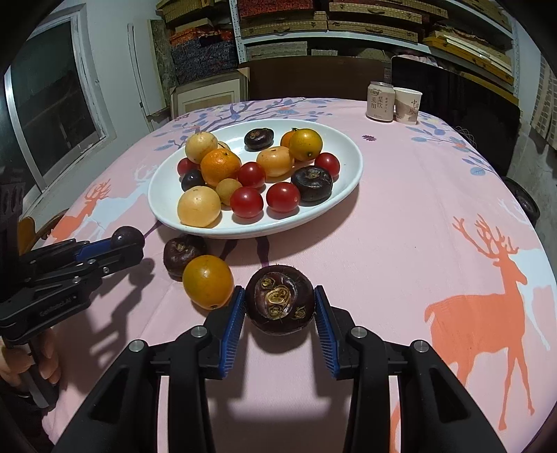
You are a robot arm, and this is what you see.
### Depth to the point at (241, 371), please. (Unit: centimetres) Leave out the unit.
11.9

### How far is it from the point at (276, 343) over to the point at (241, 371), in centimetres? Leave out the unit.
3.1

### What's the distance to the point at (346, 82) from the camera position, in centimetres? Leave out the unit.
97.1

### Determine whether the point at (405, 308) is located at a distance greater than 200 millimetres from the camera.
No

